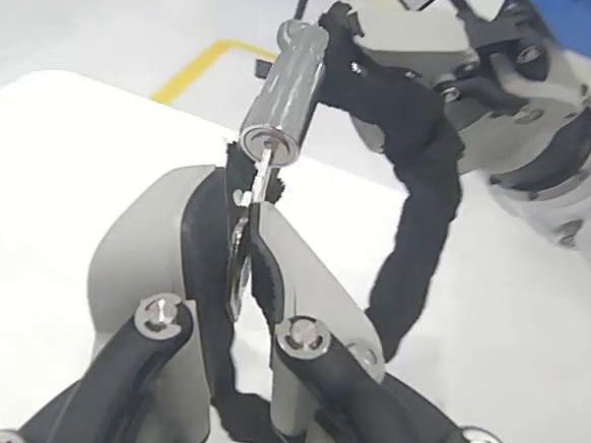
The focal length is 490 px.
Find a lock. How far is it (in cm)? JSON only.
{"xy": [283, 96], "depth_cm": 13.5}
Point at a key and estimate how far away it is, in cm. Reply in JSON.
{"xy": [257, 182], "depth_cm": 13.2}
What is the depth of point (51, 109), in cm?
62.5
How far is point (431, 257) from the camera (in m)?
0.187
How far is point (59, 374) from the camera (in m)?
0.354
